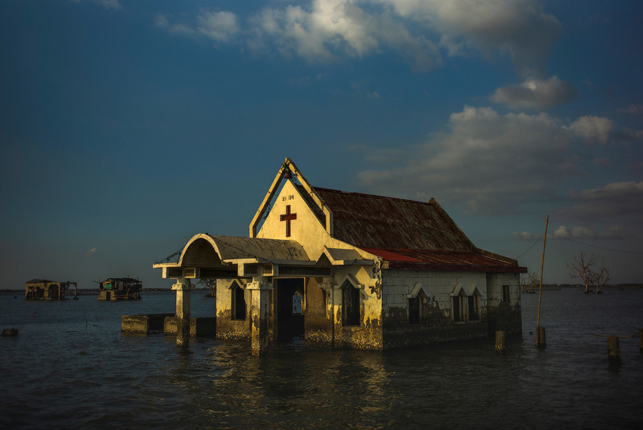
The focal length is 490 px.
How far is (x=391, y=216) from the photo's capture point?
3416cm

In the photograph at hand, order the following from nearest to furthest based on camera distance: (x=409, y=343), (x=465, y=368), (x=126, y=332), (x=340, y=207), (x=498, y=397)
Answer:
(x=498, y=397) → (x=465, y=368) → (x=409, y=343) → (x=340, y=207) → (x=126, y=332)

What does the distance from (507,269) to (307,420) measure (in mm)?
22084

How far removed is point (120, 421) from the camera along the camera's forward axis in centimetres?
1485

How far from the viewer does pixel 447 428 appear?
13.5m

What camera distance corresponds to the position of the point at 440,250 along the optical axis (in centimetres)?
3378

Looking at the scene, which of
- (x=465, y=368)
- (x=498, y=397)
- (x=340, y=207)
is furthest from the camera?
(x=340, y=207)

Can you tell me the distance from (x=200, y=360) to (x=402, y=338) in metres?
10.4

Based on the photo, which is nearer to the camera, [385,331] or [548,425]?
[548,425]

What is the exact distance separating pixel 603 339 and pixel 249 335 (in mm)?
24992

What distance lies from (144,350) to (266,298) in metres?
10.7

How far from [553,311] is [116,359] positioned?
6673cm

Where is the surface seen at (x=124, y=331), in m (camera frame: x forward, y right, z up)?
(41.66, -16.56, -9.79)

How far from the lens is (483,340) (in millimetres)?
30281

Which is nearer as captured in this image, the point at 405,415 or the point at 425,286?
the point at 405,415

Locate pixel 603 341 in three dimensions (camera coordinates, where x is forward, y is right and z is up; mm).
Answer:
(33375, 18999, -8545)

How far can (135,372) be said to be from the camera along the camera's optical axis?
891 inches

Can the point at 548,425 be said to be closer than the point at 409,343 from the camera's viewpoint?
Yes

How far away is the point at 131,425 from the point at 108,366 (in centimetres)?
1200

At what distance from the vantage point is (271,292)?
97.0 ft

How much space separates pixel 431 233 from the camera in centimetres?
3534

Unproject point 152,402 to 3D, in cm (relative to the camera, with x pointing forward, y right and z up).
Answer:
(1697, -578, -643)

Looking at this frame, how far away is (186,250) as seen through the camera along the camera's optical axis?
27031 millimetres
